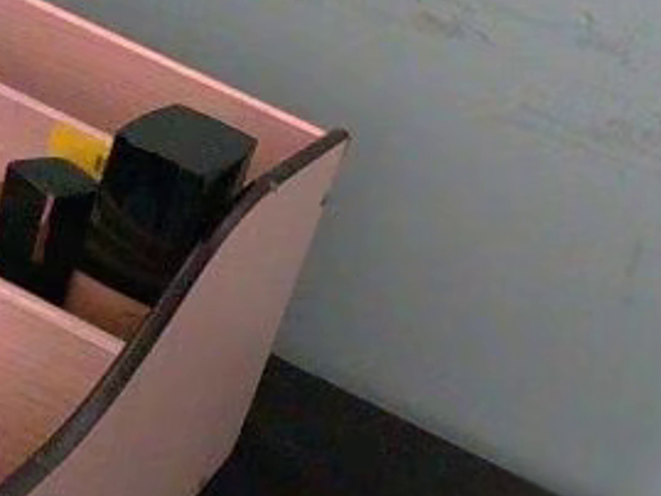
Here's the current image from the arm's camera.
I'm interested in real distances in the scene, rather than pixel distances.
Operator: Please estimate how far the spot at (264, 325) lies from the spot at (266, 163). Answer in a sentence.
Robot: It comes to 0.054 m.
Operator: Seen from the camera, which is farther off, the spot at (266, 163) or the spot at (264, 89)? Answer in a sentence.
Robot: I'd go with the spot at (264, 89).
Operator: How far does the camera sit from the spot at (468, 423)? Tell me briefly.
Robot: Looks like 0.443 m.
Operator: What's farther from the viewpoint: the spot at (264, 325) or the spot at (411, 426)? Tell me briefly.
Robot: The spot at (411, 426), by depth.
Operator: Now find how far the spot at (620, 445) is from the spot at (632, 320). Tell me briefly.
Robot: 0.060 m or so.
